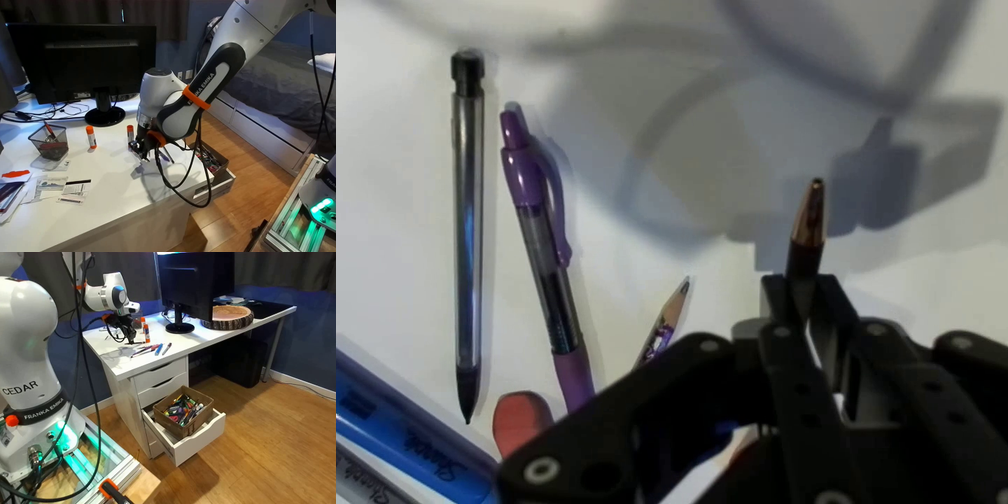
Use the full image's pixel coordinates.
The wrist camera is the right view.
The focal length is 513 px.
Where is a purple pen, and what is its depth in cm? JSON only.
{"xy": [540, 259], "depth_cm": 17.6}
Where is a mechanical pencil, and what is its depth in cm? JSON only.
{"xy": [469, 231], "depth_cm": 17.2}
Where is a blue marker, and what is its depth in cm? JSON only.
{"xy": [382, 419], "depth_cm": 19.5}
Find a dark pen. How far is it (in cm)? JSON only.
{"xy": [808, 238], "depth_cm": 15.5}
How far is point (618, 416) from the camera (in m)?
0.096
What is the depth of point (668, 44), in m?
0.156
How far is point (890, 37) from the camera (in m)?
0.161
